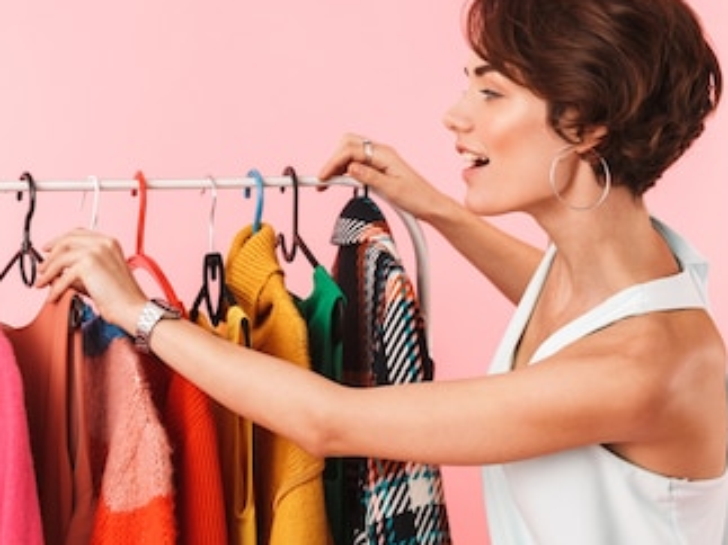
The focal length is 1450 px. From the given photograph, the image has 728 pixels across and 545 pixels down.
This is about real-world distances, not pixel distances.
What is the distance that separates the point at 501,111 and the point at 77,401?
660 mm

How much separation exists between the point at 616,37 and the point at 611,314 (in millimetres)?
342

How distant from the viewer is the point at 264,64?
10.5ft

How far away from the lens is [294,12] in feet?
10.5

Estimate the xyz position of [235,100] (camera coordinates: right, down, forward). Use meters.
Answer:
(-0.28, -0.38, 3.17)

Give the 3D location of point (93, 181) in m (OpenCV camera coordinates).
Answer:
(-0.35, -0.12, 1.86)

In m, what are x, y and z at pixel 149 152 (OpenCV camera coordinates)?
(-0.46, -0.26, 3.11)

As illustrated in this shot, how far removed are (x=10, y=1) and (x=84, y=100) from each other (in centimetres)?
26

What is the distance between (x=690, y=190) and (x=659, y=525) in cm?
171

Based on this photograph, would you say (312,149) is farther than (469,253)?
Yes

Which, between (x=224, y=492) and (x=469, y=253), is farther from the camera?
(x=469, y=253)

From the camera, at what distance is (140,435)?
174cm

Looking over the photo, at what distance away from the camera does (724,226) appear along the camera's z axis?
11.3 feet

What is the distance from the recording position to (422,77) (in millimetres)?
3279

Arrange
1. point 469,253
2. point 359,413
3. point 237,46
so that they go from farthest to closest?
point 237,46 → point 469,253 → point 359,413

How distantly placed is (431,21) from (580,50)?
1472mm

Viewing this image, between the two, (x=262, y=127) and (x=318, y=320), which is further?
(x=262, y=127)

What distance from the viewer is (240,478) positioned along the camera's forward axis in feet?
6.14

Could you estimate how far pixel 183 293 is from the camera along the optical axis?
3150 mm

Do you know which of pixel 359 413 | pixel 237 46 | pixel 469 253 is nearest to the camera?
pixel 359 413

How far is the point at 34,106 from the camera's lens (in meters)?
3.08

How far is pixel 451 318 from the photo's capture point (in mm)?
3304

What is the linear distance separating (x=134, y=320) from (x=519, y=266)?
758 millimetres
